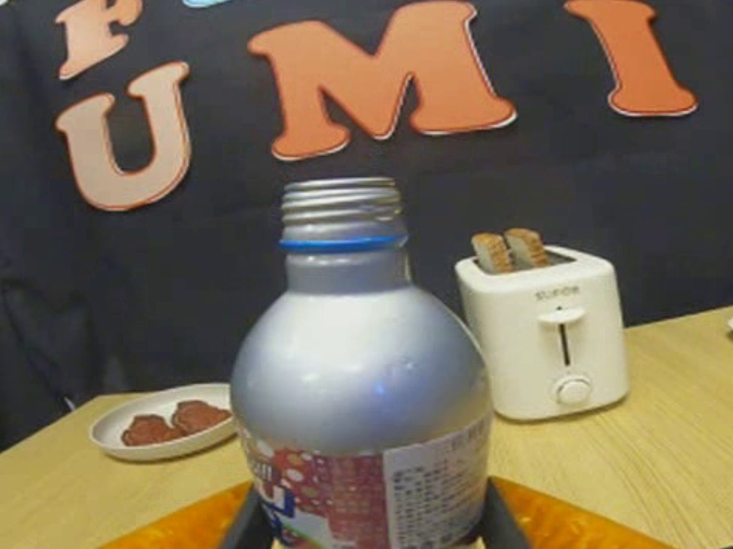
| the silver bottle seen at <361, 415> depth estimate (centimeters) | 10.1 |
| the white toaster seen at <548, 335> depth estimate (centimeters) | 43.2 |
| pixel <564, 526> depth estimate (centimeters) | 10.4 |
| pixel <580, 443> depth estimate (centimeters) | 38.4 |
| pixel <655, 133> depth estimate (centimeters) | 69.5 |
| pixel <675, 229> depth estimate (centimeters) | 70.9 |
